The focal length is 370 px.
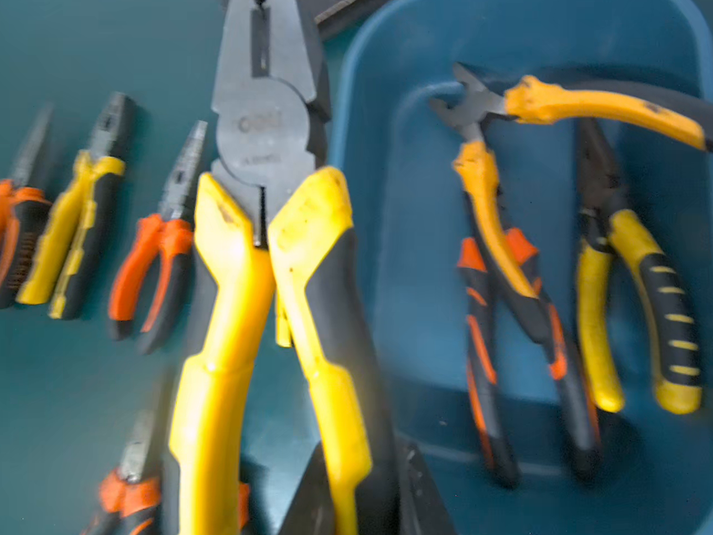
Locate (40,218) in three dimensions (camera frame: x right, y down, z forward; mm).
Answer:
(-269, -39, 315)

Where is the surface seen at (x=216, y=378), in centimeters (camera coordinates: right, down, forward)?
(-2.9, 2.2, 7.9)

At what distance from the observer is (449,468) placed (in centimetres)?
20.5

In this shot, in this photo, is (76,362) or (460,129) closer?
(460,129)

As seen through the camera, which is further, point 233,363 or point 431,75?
point 431,75

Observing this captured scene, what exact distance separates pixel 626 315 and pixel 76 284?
0.374m

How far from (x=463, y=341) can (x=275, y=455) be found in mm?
135

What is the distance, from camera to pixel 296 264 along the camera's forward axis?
7.4 cm

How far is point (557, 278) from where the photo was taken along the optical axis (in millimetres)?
213

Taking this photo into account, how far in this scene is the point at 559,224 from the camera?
217 millimetres

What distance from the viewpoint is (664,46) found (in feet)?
0.609

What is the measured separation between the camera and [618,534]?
145mm

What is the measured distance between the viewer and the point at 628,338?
19.5 centimetres

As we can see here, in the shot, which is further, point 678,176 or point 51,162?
point 51,162

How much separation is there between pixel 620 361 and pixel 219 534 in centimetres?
20.2

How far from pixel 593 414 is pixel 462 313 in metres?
0.077

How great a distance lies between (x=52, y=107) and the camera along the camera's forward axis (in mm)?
350
